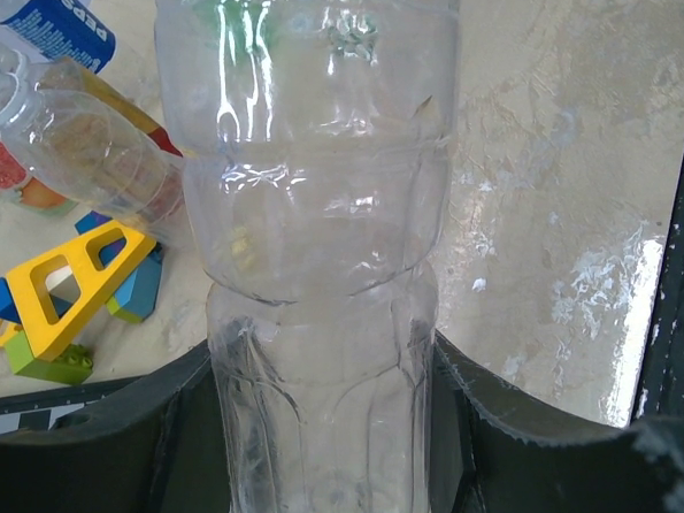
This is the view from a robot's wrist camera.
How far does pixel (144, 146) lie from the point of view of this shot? 0.304 m
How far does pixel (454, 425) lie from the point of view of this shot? 0.085 m
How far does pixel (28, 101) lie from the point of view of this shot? 0.244 m
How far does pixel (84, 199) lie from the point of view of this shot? 0.289 m
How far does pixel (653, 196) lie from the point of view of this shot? 0.294 m
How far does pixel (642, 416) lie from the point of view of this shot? 0.256 m
